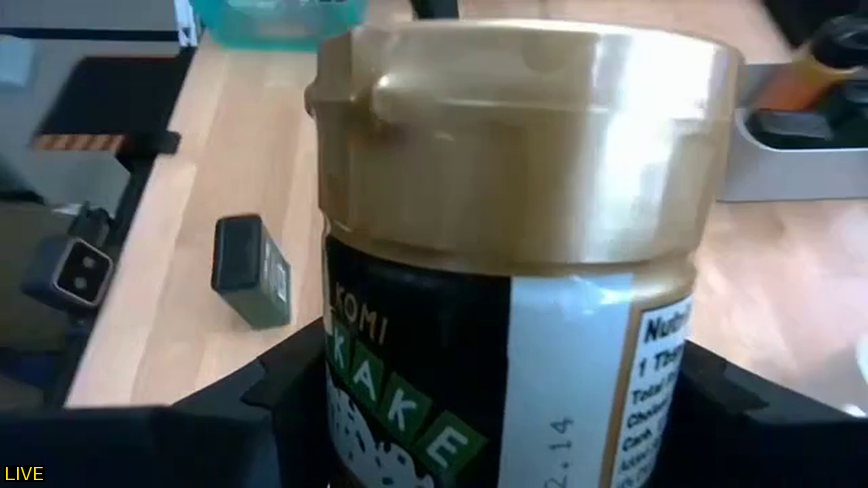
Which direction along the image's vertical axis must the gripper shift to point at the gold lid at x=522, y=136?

up

